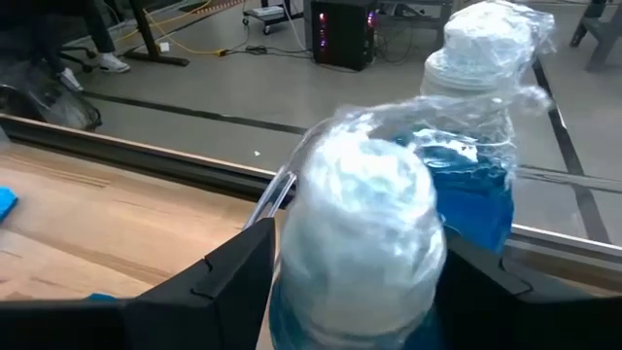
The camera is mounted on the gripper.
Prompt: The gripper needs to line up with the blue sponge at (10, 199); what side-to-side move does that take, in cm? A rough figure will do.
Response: Left by 29 cm.

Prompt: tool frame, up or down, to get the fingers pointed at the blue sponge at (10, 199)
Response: Down.

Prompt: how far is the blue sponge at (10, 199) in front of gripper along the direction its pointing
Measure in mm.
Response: ~163 mm.

